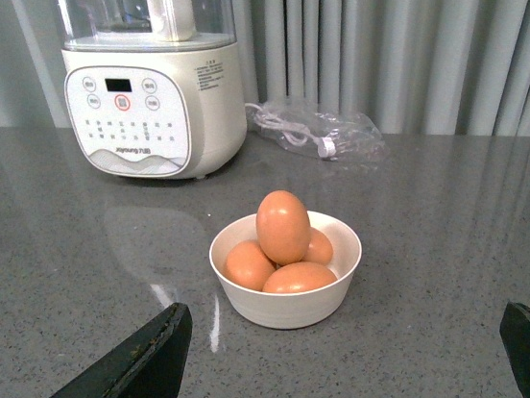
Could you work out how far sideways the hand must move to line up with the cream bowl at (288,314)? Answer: 2.2 centimetres to the left
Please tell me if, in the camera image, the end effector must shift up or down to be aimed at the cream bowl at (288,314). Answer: down
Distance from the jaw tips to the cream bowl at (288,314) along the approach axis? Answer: 12.8 centimetres
